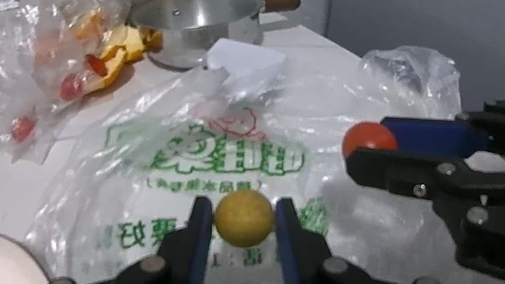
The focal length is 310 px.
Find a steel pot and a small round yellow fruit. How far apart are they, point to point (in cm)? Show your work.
Steel pot: pixel (196, 18), depth ≈ 34.4 cm
Small round yellow fruit: pixel (245, 218), depth ≈ 11.7 cm
Difference in the image plane ≈ 17.6 cm
Depth difference = 34.4 - 11.7 = 22.7 cm
Straight-line distance = √(difference in the image plane² + depth difference²) = √(17.6² + 22.7²) = 28.7 cm
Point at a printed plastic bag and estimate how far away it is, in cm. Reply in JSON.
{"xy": [194, 153], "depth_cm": 25.9}
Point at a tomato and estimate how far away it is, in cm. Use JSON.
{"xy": [369, 138], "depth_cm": 13.8}
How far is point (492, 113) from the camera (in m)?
0.12
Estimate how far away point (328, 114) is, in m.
0.24
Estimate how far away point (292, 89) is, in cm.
23.6
